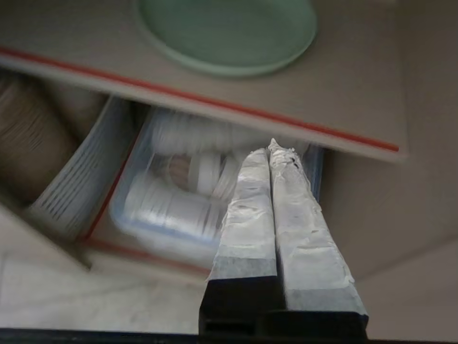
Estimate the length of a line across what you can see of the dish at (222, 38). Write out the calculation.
Actual size: about 18.1 cm
Opposite edges: (148, 38), (314, 38)
Size in pixels = 314 - 148 = 166 px
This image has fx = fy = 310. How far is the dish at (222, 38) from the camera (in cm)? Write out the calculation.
Depth = focal length * actual size / size in pixels = 310 * 18.1 / 166 = 33.8 cm
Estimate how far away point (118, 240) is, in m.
0.613
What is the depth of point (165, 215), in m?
0.451
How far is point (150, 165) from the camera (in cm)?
51.2
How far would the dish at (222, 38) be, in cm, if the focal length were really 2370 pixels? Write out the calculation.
Depth = focal length * actual size / size in pixels = 2370 * 18.1 / 166 = 258.4 cm
